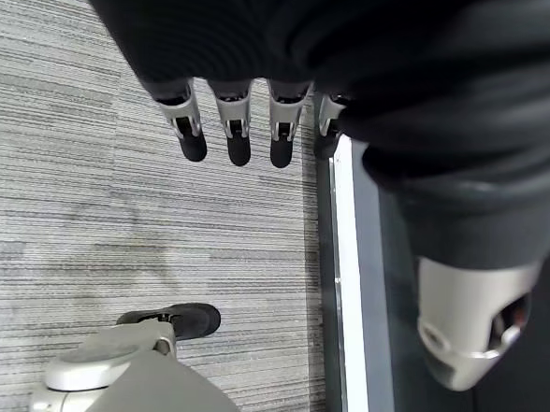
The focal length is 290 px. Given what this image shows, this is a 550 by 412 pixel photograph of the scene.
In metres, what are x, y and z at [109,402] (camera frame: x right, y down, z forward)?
(-0.072, 0.085, 0.123)

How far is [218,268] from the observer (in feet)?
2.074

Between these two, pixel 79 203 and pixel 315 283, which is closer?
pixel 79 203

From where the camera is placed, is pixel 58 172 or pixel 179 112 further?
pixel 58 172

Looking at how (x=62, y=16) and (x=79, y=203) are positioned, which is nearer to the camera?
(x=79, y=203)

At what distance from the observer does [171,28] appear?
6.7cm

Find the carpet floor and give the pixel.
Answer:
(86,191)

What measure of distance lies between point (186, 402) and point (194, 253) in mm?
518

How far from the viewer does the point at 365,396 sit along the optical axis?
20.87 inches

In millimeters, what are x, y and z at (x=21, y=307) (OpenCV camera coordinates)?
(-425, 171, 487)

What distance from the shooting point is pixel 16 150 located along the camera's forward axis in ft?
1.768

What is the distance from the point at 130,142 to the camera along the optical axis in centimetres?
62.0

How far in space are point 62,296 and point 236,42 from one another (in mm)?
607

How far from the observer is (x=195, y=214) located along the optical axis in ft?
2.100

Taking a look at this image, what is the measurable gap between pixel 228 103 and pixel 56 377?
9.07 inches

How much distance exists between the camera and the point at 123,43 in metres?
0.075

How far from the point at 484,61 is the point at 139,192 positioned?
639 mm

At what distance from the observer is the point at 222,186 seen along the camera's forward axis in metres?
0.678
